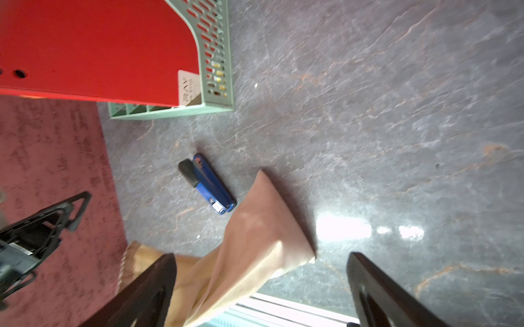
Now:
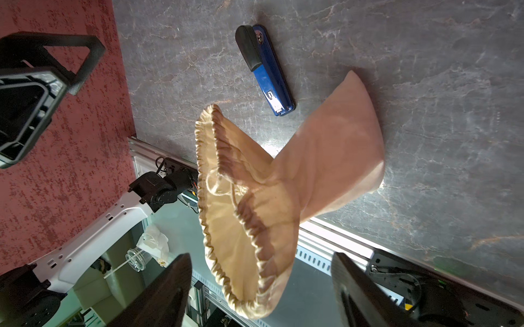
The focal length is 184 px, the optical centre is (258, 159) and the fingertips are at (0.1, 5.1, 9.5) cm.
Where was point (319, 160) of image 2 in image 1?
[229, 254]
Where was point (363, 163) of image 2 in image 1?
[257, 249]
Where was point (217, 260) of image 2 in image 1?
out of view
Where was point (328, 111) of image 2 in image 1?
[240, 209]
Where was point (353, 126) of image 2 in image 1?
[253, 218]
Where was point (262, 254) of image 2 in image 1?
out of view
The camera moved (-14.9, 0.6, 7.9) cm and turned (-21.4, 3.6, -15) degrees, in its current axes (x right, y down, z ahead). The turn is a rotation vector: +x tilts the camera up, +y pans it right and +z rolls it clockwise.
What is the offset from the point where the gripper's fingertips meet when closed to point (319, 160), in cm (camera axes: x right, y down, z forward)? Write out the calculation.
In image 1: (229, 254)
Lens distortion: small
Corrected for the turn = (229, 254) rotated by (21.4, -3.6, 15) degrees = (207, 169)
Shift in x = 207 - 319 = -112 px
Pixels from centre = 207 - 258 = -51 px
Depth = (focal length * move right - pixels from centre * move ahead) / shift = (184 * (-14.9) - (-51) * 7.9) / (-112) = (-2741.6 - (-402.9)) / (-112) = -2338.7 / (-112) = 20.9 cm
Right of the camera = (x - centre x) * depth / focal length = (319 - 258) * 20.9 / 184 = 6.9 cm
Down from the camera = (y - centre y) * depth / focal length = (160 - 159) * 20.9 / 184 = 0.1 cm
From the fingertips = (right, down, depth) - fingertips = (6.9, 0.1, 20.9) - (0.1, 5.1, 9.5) = (6.8, -5.0, 11.4) cm
Between the fingers? no
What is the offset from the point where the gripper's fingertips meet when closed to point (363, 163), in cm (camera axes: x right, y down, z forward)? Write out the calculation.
In image 1: (257, 249)
Lens distortion: small
Corrected for the turn = (257, 249) rotated by (21.4, -3.6, 15) degrees = (233, 171)
Shift in x = 233 - 363 = -130 px
Pixels from centre = 233 - 258 = -25 px
Depth = (focal length * move right - pixels from centre * move ahead) / shift = (184 * (-14.9) - (-25) * 7.9) / (-130) = (-2741.6 - (-197.5)) / (-130) = -2544.1 / (-130) = 19.6 cm
Right of the camera = (x - centre x) * depth / focal length = (363 - 258) * 19.6 / 184 = 11.2 cm
Down from the camera = (y - centre y) * depth / focal length = (163 - 159) * 19.6 / 184 = 0.4 cm
From the fingertips = (right, down, depth) - fingertips = (11.2, 0.4, 19.6) - (0.1, 5.1, 9.5) = (11.1, -4.7, 10.1) cm
Between the fingers? no
